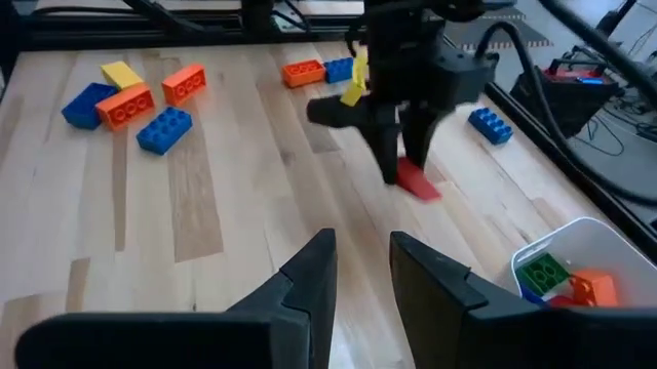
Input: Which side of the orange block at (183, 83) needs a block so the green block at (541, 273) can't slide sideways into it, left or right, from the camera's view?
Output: right
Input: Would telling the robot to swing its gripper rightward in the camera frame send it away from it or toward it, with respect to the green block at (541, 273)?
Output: toward it
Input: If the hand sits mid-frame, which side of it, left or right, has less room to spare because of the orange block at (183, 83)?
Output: left
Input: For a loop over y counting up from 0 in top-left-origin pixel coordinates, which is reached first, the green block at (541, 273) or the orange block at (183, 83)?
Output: the orange block
